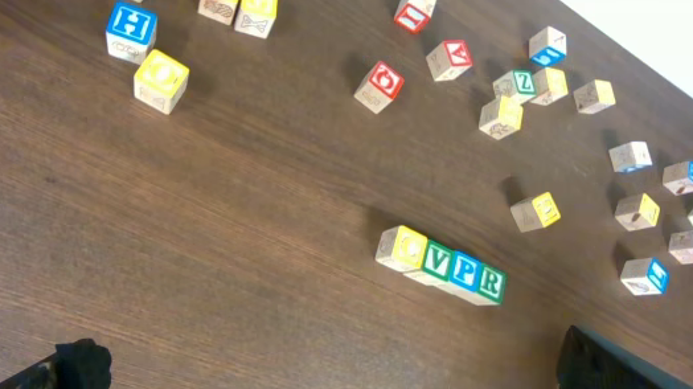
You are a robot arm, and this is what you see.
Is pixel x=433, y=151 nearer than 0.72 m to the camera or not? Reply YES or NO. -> YES
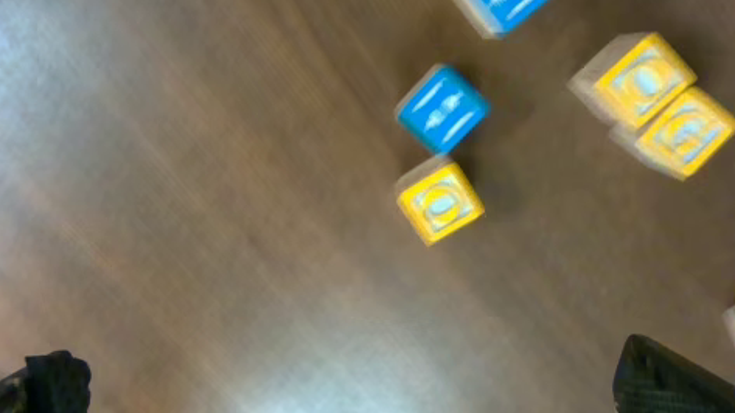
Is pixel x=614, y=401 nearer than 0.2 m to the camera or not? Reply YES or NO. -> YES
